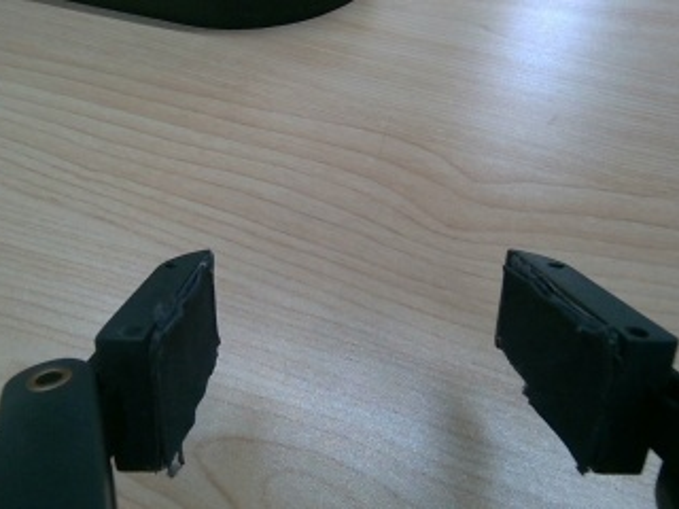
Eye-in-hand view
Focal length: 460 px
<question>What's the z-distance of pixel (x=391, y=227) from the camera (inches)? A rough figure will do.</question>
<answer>Depth: 6 in.</answer>
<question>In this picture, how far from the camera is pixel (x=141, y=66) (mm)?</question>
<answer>Looks like 215 mm.</answer>
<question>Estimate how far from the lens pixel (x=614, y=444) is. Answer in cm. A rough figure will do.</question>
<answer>Roughly 7 cm.</answer>
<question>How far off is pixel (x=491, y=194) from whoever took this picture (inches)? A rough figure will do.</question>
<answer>7 in from the camera.</answer>
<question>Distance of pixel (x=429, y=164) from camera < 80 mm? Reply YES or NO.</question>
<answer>NO</answer>
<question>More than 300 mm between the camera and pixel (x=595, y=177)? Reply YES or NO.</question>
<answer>NO</answer>
